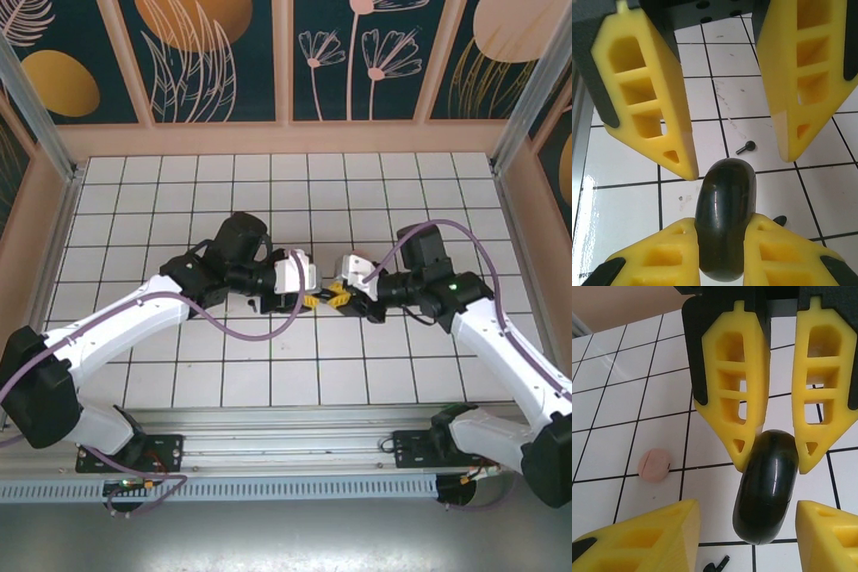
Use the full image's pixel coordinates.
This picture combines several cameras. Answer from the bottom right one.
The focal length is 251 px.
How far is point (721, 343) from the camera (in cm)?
9.2
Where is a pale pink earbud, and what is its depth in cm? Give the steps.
Location: (655, 464)
Edge pixels: (648, 482), (660, 448)
Size in pixels = √((660 - 648)² + (482 - 448)²) = 36 px
Actual size ≈ 5.0 cm
Depth = focal length × actual size / size in pixels = 251 × 5.0 / 36 = 34.9 cm
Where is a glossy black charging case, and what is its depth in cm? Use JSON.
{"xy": [765, 490], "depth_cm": 9.2}
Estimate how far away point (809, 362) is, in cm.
8.5
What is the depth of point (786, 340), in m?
0.432
